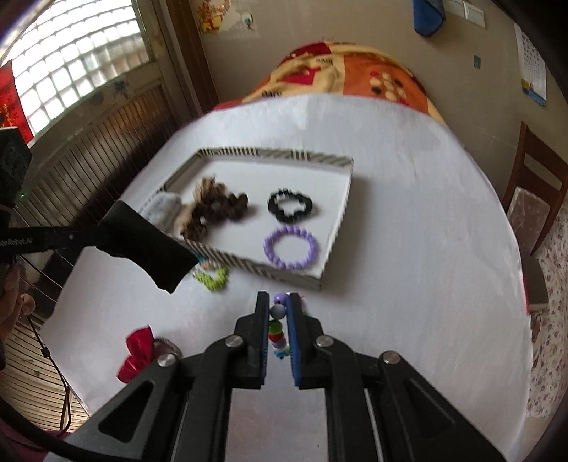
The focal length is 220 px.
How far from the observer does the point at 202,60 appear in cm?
61.2

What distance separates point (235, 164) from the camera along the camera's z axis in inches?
16.75

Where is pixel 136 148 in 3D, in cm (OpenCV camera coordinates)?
(-45.1, -30.7, 55.9)

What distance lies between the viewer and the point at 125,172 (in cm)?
54.3

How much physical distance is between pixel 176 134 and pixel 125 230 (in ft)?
1.790

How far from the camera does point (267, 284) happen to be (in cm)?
25.6

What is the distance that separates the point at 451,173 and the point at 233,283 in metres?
0.445

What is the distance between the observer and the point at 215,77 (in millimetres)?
692

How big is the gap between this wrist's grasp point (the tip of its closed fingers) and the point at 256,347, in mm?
53

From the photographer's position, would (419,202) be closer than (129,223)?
No

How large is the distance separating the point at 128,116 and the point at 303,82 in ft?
1.752

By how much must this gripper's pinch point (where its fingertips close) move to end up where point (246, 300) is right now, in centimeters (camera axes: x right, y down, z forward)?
(-3.4, 3.2, 11.8)

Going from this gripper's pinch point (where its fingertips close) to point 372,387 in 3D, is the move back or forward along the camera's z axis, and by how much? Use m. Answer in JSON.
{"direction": "back", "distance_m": 0.070}

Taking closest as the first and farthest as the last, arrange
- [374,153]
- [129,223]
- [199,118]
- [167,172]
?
[129,223], [374,153], [167,172], [199,118]

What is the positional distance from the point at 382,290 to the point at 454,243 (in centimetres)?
15.0

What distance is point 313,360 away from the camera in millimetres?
73

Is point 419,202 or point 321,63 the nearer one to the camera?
point 419,202

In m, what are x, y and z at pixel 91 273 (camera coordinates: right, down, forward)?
(-0.368, 0.061, 0.317)

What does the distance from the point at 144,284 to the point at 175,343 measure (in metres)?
0.113

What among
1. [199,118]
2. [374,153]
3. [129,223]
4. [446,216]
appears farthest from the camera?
[199,118]

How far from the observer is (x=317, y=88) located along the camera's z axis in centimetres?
43.0

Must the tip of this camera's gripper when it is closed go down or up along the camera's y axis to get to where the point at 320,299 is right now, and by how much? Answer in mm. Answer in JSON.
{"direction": "down", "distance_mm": 27}

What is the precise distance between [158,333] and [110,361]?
0.345 ft

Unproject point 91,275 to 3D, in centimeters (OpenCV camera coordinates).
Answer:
(-36.2, 6.6, 31.3)

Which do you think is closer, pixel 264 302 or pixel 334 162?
pixel 264 302

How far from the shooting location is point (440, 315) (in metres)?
0.191

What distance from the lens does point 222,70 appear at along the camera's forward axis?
25.88 inches
